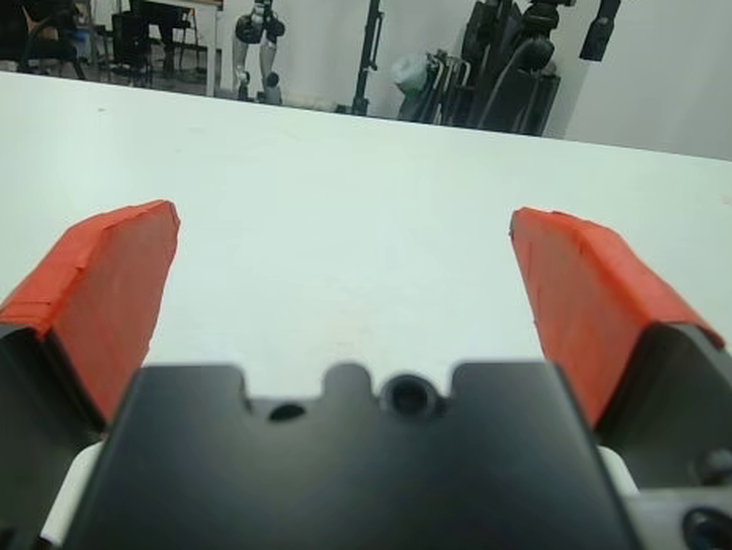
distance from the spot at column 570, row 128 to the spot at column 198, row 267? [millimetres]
About 2975 millimetres
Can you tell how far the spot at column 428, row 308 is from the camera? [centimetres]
About 24.1 centimetres
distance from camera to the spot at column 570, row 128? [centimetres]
About 278.2 centimetres
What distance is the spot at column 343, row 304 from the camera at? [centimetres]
About 23.1 centimetres
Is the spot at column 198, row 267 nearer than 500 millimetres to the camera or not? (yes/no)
Yes
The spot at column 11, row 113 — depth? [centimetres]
About 41.0 centimetres
